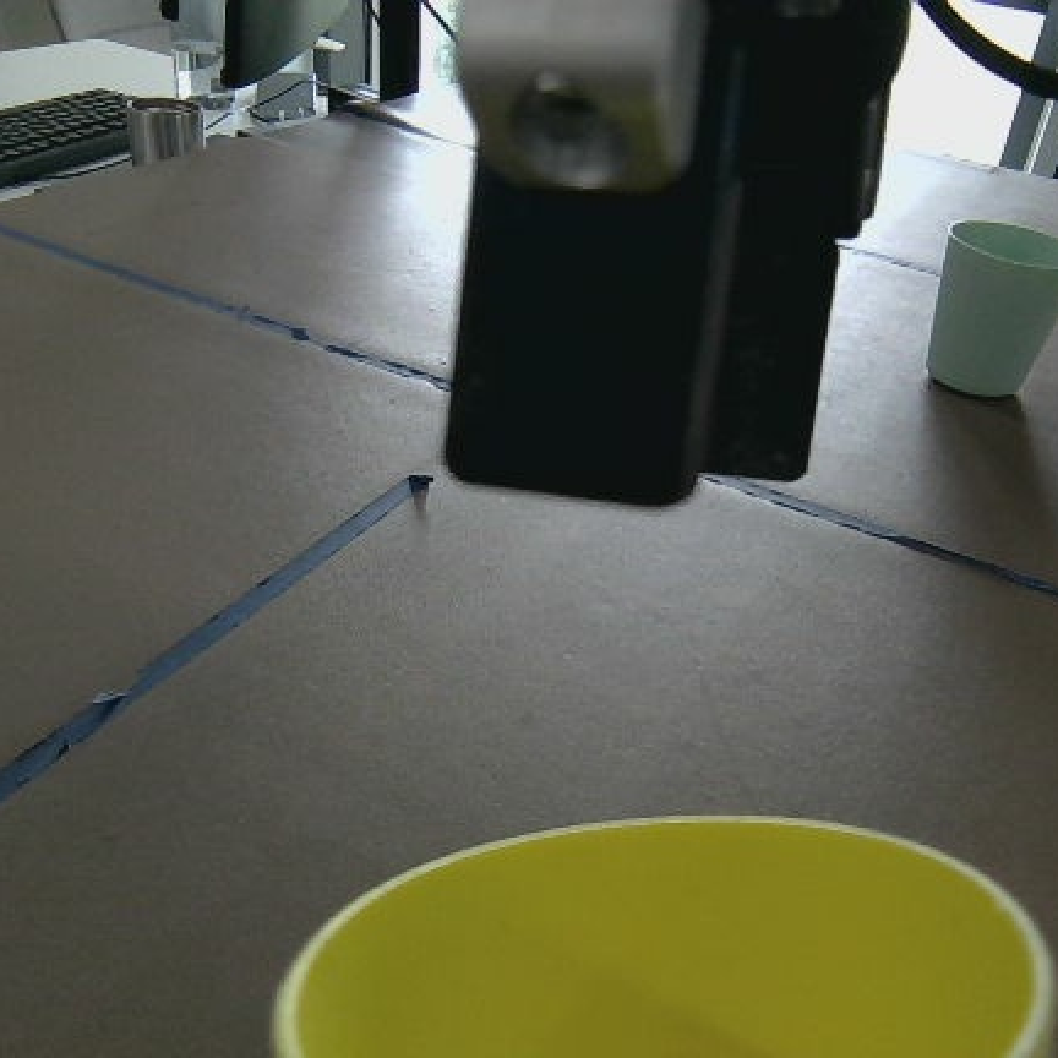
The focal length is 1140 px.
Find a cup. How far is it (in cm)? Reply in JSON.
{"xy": [672, 993], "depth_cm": 14.6}
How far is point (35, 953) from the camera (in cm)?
29.5
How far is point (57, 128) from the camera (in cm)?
108.5
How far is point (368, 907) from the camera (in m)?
0.134
